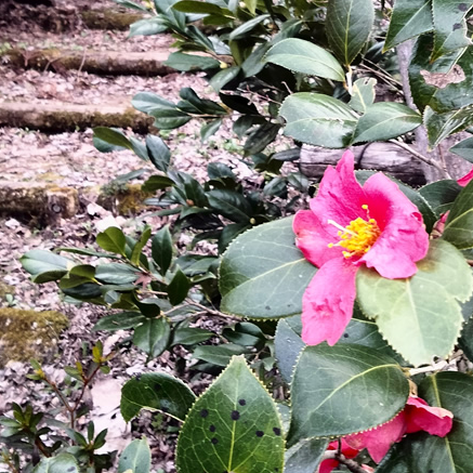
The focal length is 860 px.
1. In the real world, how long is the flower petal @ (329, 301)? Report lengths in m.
0.042
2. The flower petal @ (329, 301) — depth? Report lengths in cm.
39.0
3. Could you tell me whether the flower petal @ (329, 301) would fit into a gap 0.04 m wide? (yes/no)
Yes
